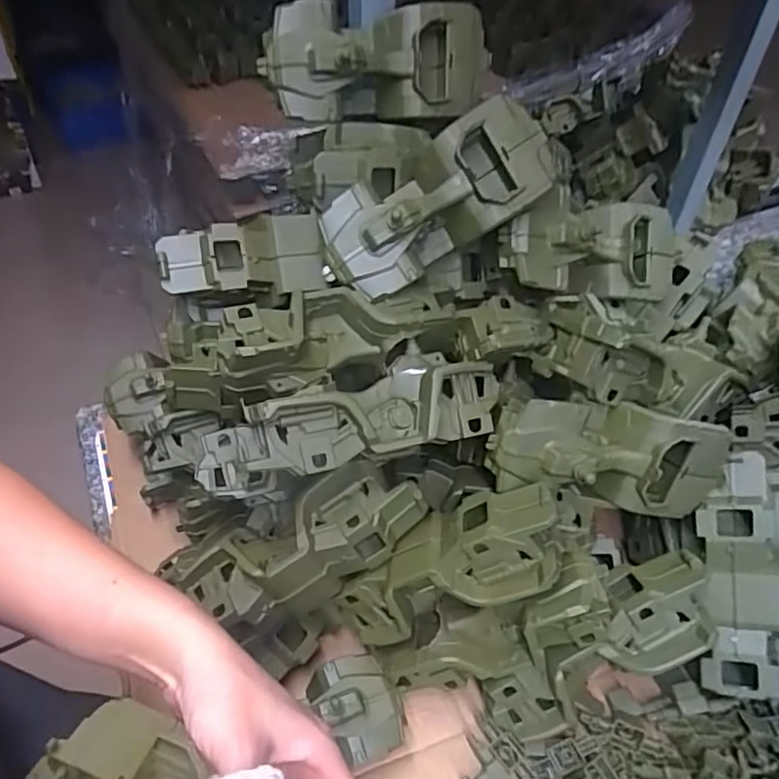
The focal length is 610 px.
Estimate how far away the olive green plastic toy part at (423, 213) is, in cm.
45.6
